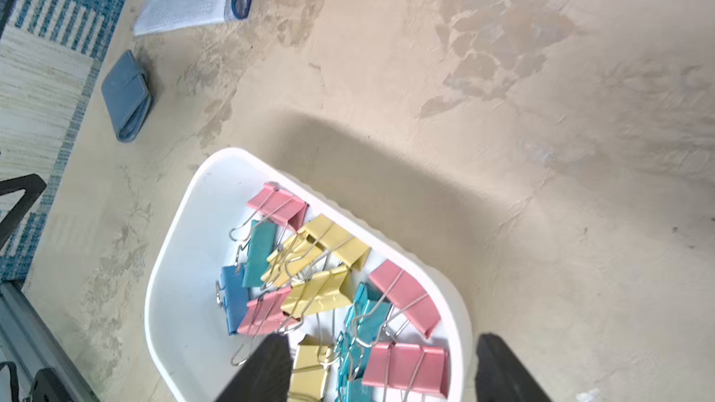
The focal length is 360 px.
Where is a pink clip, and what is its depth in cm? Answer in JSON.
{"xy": [393, 281], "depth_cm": 24.4}
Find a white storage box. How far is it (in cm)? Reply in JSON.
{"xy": [191, 344], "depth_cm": 28.9}
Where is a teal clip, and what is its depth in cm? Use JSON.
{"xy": [261, 241], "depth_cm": 30.9}
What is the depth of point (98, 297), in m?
0.44
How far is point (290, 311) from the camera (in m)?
0.27
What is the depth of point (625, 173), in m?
0.21
